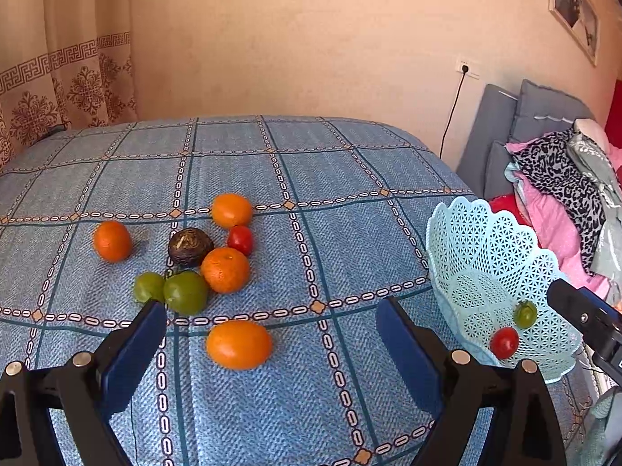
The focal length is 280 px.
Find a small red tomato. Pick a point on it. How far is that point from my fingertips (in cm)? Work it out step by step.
Where the fingertips would meet: at (270, 295), depth ≈ 13.1 cm
Small red tomato: at (240, 240), depth ≈ 24.5 cm
Forward = object depth - fingertip depth = 24.5 - 13.1 = 11.4 cm
Right of the fingertips ≈ -2.7 cm
Down from the fingertips ≈ -2.0 cm
Total distance = √(forward² + right² + down²) = √(11.4² + (-2.7)² + (-2.0)²) = 11.9 cm
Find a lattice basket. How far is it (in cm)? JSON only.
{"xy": [487, 264], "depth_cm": 24.5}
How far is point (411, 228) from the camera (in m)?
0.29
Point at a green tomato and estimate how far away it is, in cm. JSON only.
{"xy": [147, 284], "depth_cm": 19.5}
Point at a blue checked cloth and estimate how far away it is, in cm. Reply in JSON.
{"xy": [324, 426], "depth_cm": 14.7}
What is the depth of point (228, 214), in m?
0.26
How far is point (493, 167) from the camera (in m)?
1.08
